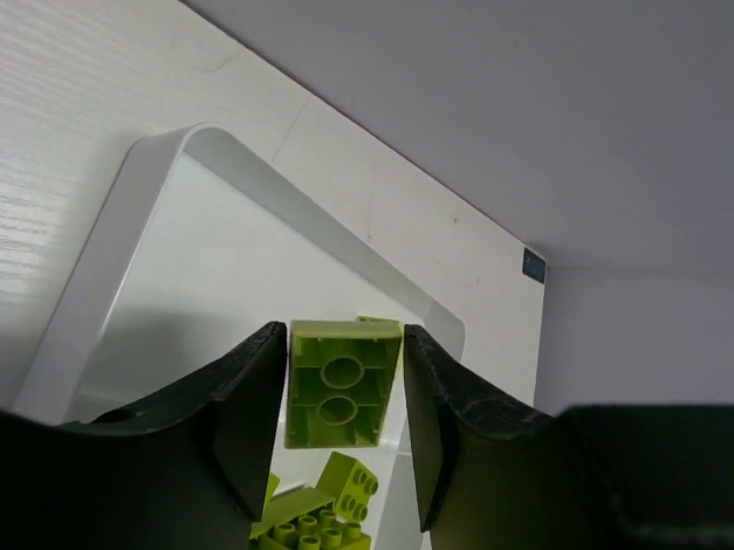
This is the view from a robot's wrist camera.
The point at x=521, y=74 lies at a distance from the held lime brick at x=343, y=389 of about 0.169 m.
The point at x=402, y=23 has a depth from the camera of 0.190 m.
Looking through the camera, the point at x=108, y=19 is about 0.167 m away.
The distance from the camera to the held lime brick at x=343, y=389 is 0.145 m.
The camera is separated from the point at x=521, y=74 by 0.216 m.
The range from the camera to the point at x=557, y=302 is 0.714 m.
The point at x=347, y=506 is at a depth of 0.265 m.
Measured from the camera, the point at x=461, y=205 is 0.422 m away.
